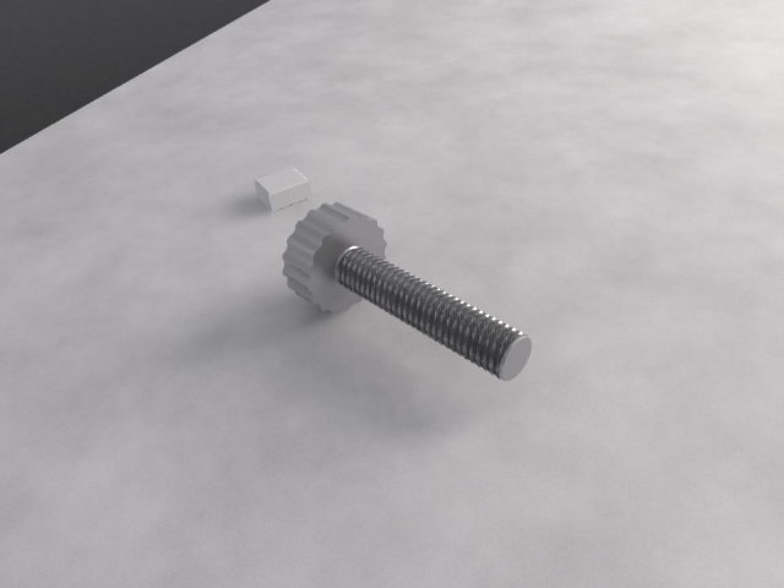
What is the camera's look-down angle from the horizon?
39°
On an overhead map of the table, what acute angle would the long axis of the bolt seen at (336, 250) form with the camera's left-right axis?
45°
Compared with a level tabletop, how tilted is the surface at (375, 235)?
90°
